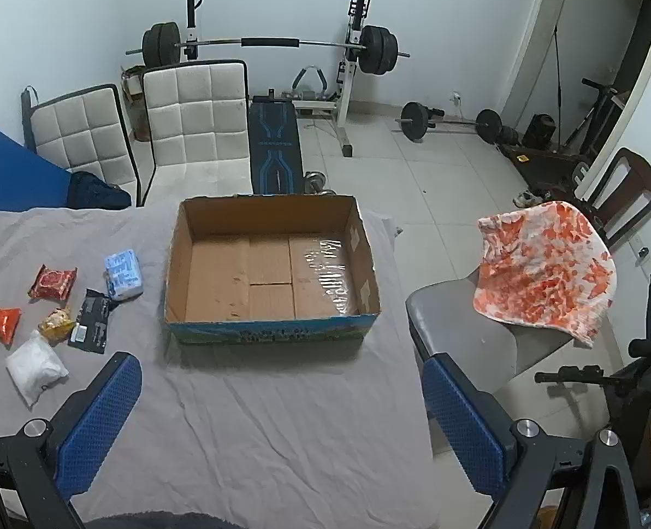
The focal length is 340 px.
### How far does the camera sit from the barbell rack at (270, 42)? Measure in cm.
164.5 cm

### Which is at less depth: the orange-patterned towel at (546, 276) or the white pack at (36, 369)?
the white pack

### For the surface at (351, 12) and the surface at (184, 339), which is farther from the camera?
the surface at (351, 12)

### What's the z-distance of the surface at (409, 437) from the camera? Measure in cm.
52.3 cm

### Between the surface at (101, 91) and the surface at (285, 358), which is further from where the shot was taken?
the surface at (101, 91)

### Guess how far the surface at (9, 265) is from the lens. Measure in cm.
54.5 cm

